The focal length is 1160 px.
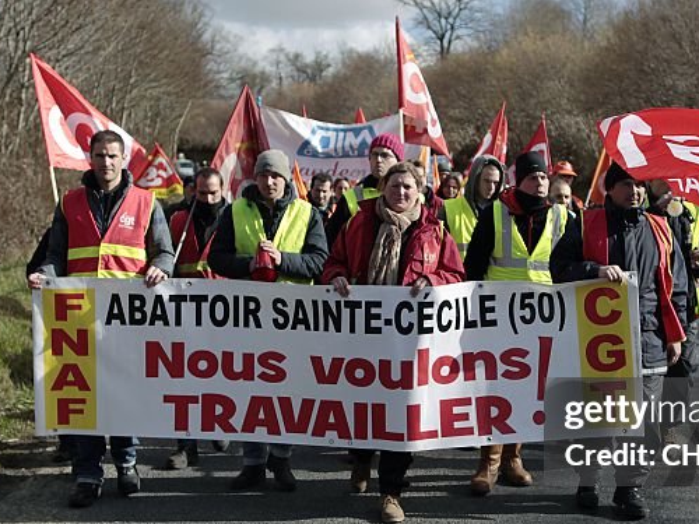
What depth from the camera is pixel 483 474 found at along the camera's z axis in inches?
273

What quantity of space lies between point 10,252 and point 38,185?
4.65 m

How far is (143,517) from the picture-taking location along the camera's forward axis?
650 centimetres

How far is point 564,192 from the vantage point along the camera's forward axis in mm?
8115

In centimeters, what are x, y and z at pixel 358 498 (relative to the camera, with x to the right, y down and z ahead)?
(5, 140, 687)

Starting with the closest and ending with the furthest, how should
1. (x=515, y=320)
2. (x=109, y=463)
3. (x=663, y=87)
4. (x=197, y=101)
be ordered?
(x=515, y=320), (x=109, y=463), (x=663, y=87), (x=197, y=101)

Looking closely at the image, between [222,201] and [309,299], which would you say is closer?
[309,299]

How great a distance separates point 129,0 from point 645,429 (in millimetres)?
30038

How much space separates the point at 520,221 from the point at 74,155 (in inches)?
162

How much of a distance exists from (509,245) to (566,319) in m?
0.76

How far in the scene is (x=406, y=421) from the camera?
20.5ft

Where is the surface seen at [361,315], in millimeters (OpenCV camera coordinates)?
(67, 293, 6419)

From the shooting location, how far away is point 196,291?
6.75 m

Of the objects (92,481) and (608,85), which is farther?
(608,85)

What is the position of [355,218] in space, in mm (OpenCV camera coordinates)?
(37, -246, 6625)

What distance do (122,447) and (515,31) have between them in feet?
228

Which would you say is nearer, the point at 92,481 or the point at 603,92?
the point at 92,481

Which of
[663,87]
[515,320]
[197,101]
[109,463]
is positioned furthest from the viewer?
[197,101]

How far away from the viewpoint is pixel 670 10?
132 feet

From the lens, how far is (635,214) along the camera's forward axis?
251 inches

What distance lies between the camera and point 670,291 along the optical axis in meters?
6.54

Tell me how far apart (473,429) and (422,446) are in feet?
0.99

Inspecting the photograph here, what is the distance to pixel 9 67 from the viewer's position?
974 inches
